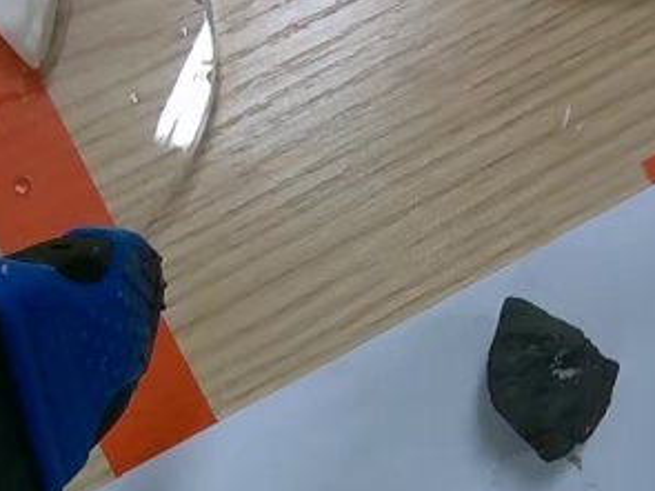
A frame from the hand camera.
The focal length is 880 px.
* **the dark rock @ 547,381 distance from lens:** 0.15m.
